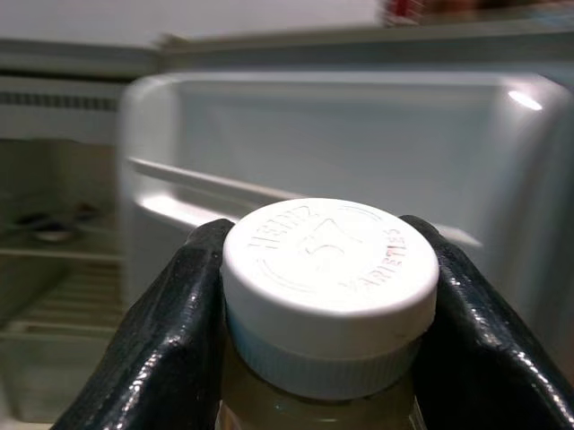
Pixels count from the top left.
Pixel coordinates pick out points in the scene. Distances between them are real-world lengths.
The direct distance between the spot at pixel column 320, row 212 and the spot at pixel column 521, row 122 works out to 0.197 m.
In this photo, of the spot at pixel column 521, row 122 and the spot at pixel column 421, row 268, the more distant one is the spot at pixel column 521, row 122.
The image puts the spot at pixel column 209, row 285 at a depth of 0.064 m.
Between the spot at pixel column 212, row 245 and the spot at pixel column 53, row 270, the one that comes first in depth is the spot at pixel column 212, row 245.
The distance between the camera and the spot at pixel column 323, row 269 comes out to 0.062 m.
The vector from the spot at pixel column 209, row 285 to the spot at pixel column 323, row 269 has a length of 0.020 m.
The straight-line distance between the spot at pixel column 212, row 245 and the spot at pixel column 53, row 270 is 0.965 m.
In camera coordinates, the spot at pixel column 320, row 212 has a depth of 0.077 m.
